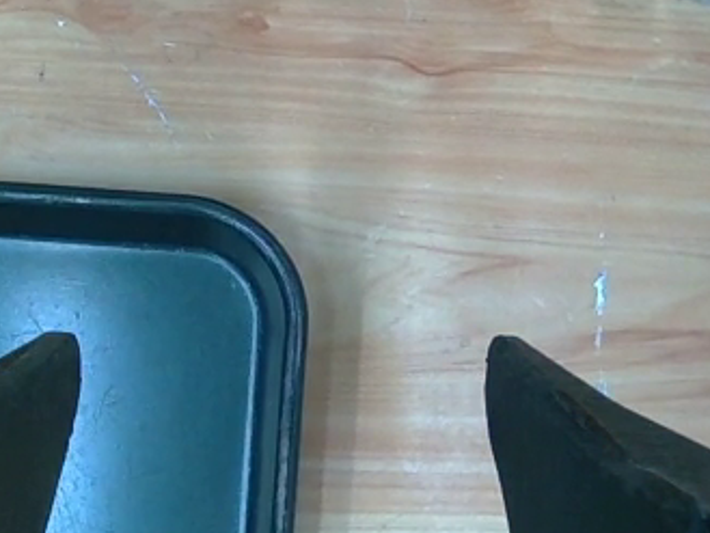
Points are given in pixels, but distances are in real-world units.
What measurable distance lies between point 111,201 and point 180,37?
6.3cm

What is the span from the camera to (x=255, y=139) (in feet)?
0.896

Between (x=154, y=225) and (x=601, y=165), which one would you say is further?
(x=601, y=165)

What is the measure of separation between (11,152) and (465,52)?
152 millimetres

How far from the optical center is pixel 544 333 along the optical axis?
10.91 inches

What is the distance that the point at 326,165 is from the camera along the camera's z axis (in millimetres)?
274

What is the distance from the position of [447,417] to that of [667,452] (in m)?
0.183

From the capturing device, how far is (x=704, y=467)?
0.296 ft

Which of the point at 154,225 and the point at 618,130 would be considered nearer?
the point at 154,225

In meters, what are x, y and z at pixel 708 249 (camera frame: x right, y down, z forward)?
(0.116, -0.006, 0.281)

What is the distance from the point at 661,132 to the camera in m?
0.280

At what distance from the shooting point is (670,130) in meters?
0.281

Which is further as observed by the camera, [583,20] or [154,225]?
[583,20]

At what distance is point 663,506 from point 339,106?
8.35 inches

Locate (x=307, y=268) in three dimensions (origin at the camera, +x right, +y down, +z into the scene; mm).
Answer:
(-16, 1, 273)

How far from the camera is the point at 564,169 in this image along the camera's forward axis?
0.913ft

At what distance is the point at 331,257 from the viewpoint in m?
0.274

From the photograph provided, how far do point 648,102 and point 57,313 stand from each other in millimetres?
206

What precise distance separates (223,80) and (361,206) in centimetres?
6.1

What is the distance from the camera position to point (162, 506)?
0.879 ft

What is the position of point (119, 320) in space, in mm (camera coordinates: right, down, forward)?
(-76, 17, 268)
